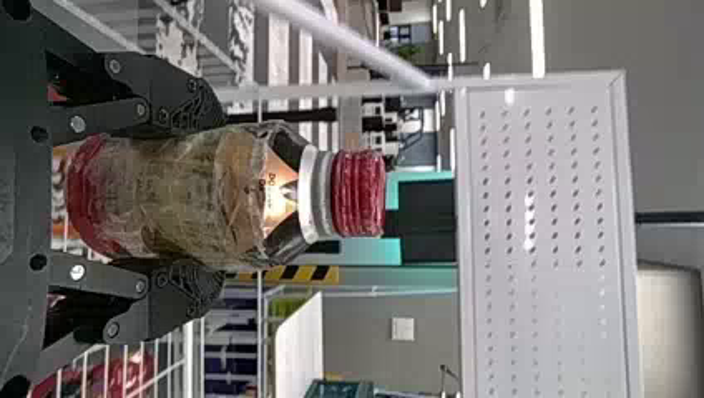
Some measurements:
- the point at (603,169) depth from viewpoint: 16 inches.
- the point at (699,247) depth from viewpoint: 74 inches.
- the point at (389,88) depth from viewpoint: 18 inches.
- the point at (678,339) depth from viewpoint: 72 inches.
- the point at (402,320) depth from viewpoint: 81 inches.
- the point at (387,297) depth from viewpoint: 82 inches.
